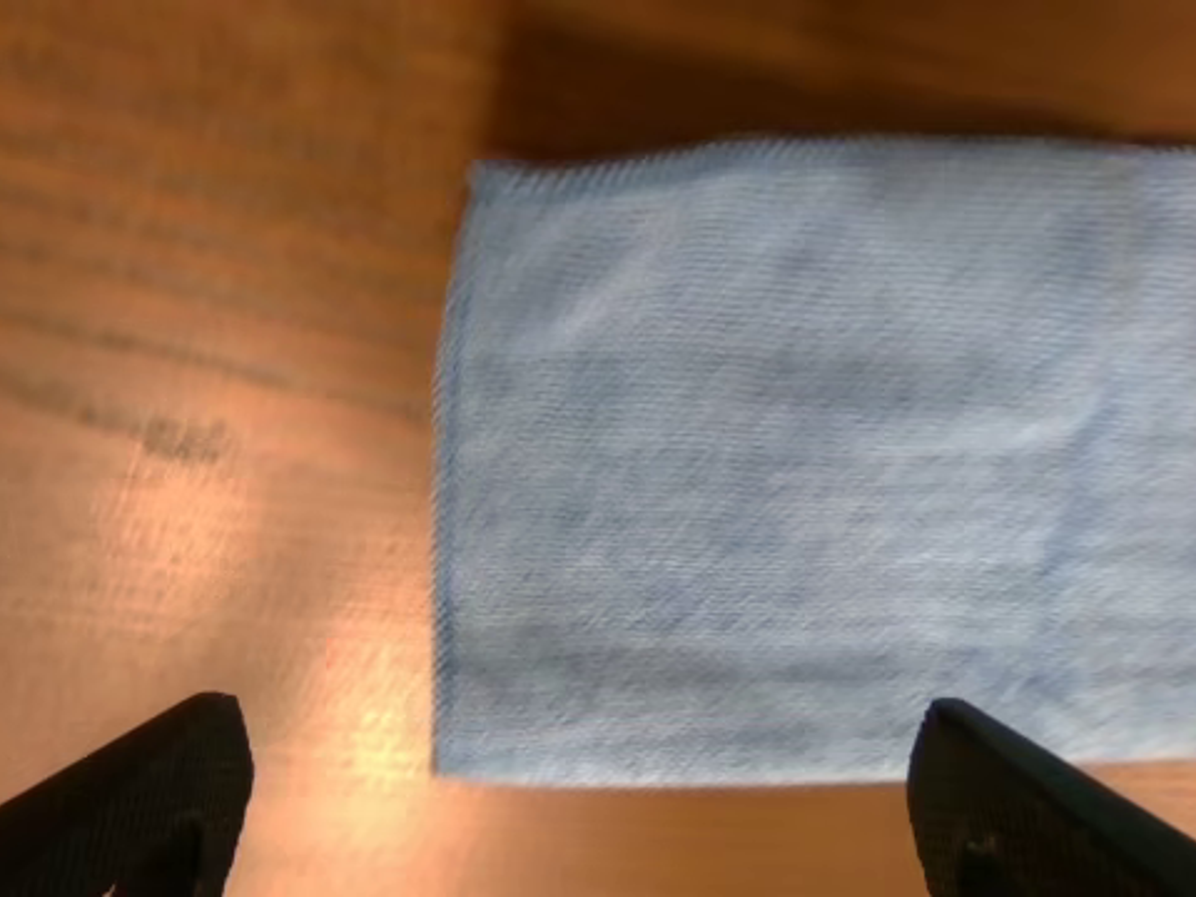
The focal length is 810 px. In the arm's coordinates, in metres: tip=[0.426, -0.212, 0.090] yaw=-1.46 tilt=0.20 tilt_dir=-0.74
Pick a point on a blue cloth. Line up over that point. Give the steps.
Blue cloth: pixel (900, 399)
Spot straight below the gripper: (504, 465)
Error right in the image ≈ 0.094 m
Error up in the image ≈ 0.013 m
Image right, in the arm's axes = (cos(yaw), sin(yaw)) = (cos(-1.46), sin(-1.46)) = (0.111, -0.994)
Image up, in the arm's axes = (-sin(yaw), cos(yaw)) = (0.994, 0.111)
Move = error right × image right + error up × image up = 0.094 × (0.111, -0.994) + 0.013 × (0.994, 0.111) = (0.023, -0.092) m
New position = tip + move = (0.426, -0.212) + (0.023, -0.092) = (0.449, -0.304) m
Distance to move = √(0.023² + (-0.092)²) = 0.095 m
Already lined up (within 0.02 m)? 0.095 ≥ 0.02, so no
